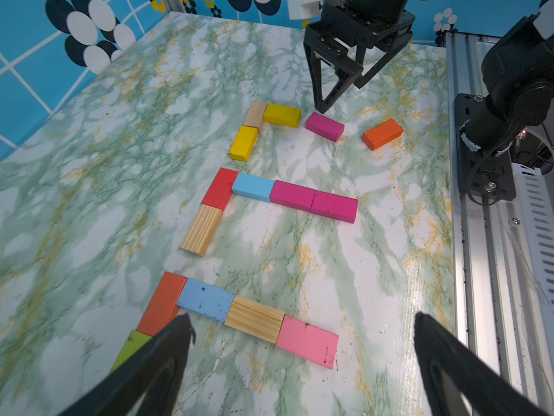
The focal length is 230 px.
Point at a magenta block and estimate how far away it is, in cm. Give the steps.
Pixel: (320, 124)
Opposite edges: (308, 119), (341, 134)
Size in the image = √((341 − 308)² + (134 − 119)²) = 36 px
Actual size ≈ 6.2 cm
Depth = focal length × actual size / size in the image = 230 × 6.2 / 36 = 39.6 cm
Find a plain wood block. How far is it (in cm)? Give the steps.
Pixel: (253, 318)
Opposite edges: (229, 308), (280, 328)
Size in the image = √((280 − 229)² + (328 − 308)²) = 55 px
Actual size ≈ 5.9 cm
Depth = focal length × actual size / size in the image = 230 × 5.9 / 55 = 24.7 cm
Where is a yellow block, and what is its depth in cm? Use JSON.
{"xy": [246, 136], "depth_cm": 38.2}
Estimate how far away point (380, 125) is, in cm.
38.5
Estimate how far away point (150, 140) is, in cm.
40.1
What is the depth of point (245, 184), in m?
0.335
